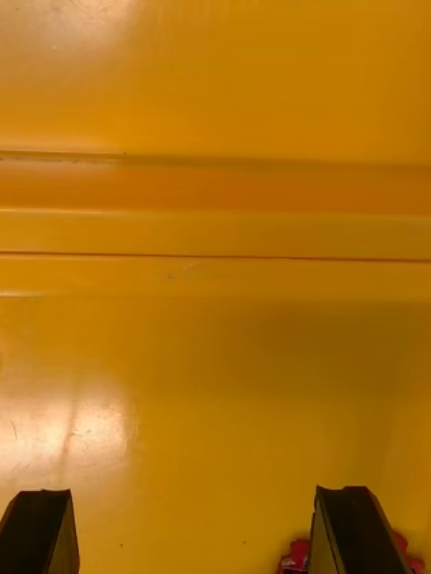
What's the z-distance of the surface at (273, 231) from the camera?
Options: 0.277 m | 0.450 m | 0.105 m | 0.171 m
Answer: 0.171 m
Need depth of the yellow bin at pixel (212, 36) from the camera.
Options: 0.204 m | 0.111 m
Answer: 0.204 m
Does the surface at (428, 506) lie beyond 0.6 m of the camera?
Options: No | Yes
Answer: No
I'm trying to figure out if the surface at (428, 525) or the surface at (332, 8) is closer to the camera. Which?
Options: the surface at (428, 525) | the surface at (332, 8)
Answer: the surface at (332, 8)
